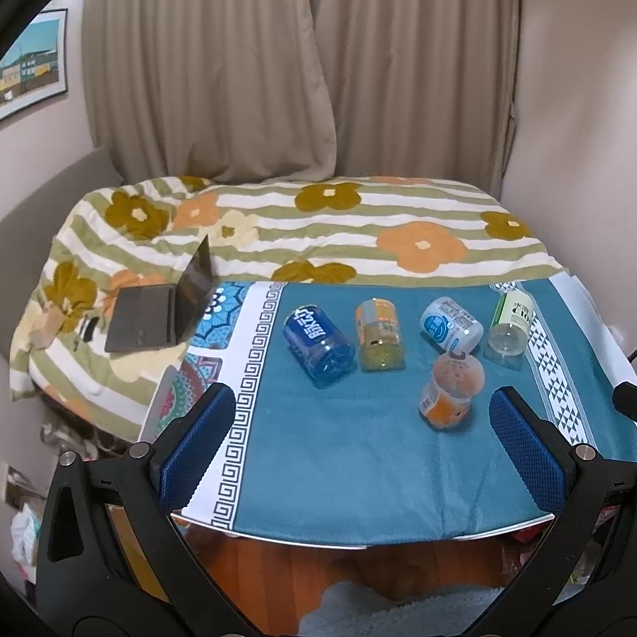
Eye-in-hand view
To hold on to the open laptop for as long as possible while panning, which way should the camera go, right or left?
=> Left
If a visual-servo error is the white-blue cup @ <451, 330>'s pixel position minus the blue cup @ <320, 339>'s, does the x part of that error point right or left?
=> Right
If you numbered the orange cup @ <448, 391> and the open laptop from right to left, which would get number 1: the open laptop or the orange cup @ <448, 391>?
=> The orange cup
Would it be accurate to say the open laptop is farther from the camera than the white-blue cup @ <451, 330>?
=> Yes
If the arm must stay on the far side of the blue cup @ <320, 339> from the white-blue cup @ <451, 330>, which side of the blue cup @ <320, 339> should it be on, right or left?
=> Left
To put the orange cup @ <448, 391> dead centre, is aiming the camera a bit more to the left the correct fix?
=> No
